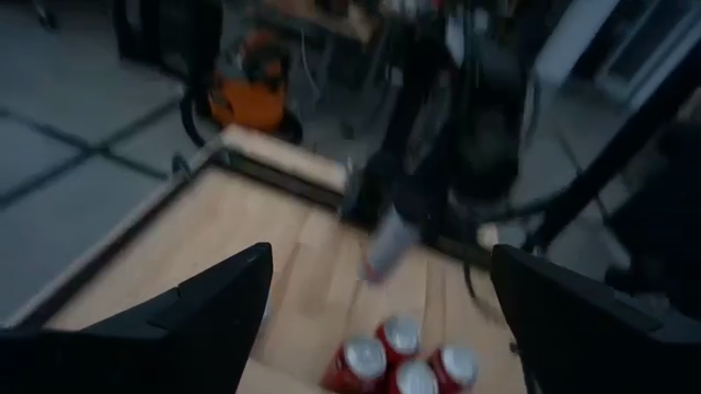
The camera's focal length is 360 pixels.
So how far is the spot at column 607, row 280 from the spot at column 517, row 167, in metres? 0.649 m
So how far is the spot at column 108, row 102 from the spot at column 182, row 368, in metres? 2.735 m
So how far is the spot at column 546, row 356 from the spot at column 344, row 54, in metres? 3.433 m
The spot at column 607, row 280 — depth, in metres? 0.810 m
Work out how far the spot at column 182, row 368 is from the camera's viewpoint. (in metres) 0.060 m
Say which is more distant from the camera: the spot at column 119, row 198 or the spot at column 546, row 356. The spot at column 119, row 198
